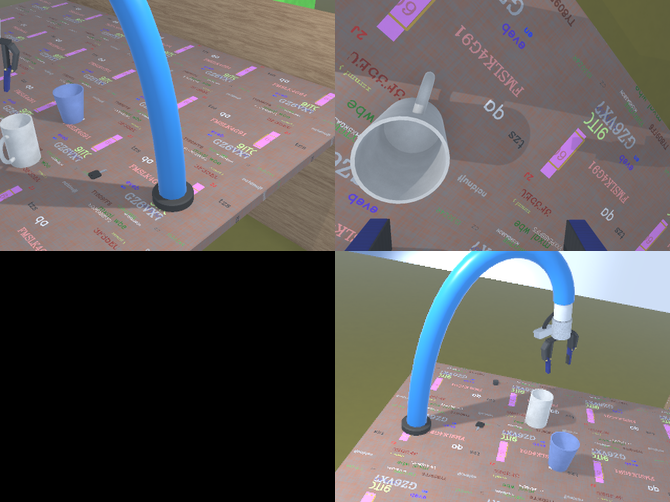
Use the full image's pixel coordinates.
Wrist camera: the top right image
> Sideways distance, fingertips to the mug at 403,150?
Maybe 9.9 cm to the left.
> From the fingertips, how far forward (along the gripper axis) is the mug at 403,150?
Around 18.2 cm to go.
